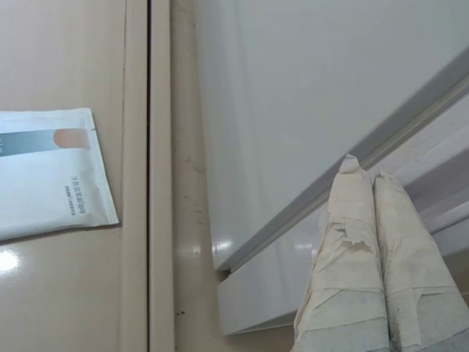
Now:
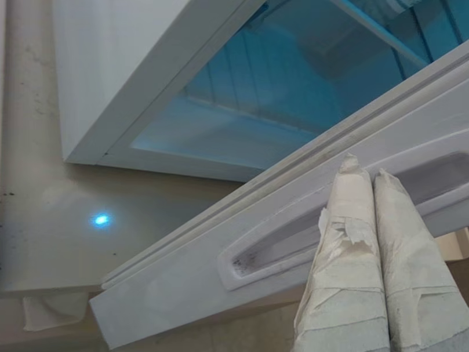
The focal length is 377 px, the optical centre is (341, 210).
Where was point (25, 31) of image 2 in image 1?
[184, 144]
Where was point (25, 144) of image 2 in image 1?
[190, 258]
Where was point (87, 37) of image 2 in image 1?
[235, 157]
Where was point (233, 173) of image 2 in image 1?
hidden
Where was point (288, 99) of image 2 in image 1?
hidden
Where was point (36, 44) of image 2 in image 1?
[193, 154]
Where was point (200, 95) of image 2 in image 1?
hidden
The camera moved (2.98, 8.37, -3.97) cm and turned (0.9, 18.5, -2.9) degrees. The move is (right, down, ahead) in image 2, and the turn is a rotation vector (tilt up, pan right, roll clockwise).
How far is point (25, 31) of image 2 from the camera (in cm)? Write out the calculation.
Same point in image 1: (184, 144)
Lens distortion: small
With the camera's turn undone = (184, 144) rotated by (-0.9, -18.5, 2.9) degrees = (18, 123)
Shift in y = 123 − 31 = 92 px
Pixels from centre = 123 − 210 = -87 px
Depth = (focal length × move down − pixels from centre × move ahead) ÷ shift = (377 × 8.37 − (-87) × (-3.97)) ÷ 92 = (3155.49 − 345.39) ÷ 92 = 2810.1 ÷ 92 = 30.5 cm
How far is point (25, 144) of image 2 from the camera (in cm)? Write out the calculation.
Same point in image 1: (190, 258)
Lens distortion: small
With the camera's turn undone = (190, 258) rotated by (-0.9, -18.5, 2.9) degrees = (17, 262)
Shift in y = 262 − 144 = 118 px
Pixels from centre = 262 − 210 = 52 px
Depth = (focal length × move down − pixels from centre × move ahead) ÷ shift = (377 × 8.37 − 52 × (-3.97)) ÷ 118 = (3155.49 − (-206.44)) ÷ 118 = 3361.93 ÷ 118 = 28.5 cm
